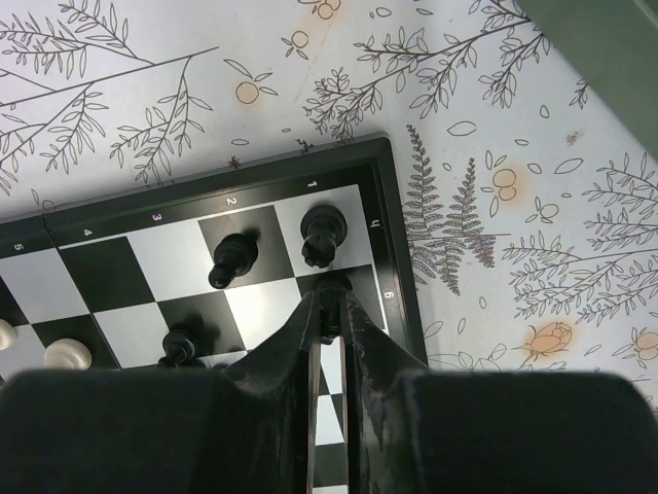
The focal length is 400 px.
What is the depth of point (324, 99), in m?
0.15
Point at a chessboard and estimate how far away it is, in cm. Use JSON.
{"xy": [108, 273], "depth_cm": 17.0}
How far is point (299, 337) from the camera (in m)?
0.10
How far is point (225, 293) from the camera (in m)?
0.17
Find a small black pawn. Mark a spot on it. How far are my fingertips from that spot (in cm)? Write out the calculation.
Where the fingertips would meet: pixel (328, 304), depth ≈ 14.9 cm
Small black pawn: pixel (236, 252), depth ≈ 15.5 cm
Ahead = object depth - fingertip depth = 15.5 - 14.9 = 0.6 cm
Right of the fingertips ≈ -3.5 cm
Down from the fingertips ≈ -1.9 cm
Distance = sqrt(ahead^2 + right^2 + down^2) = sqrt(0.6^2 + (-3.5)^2 + (-1.9)^2) = 4.0 cm
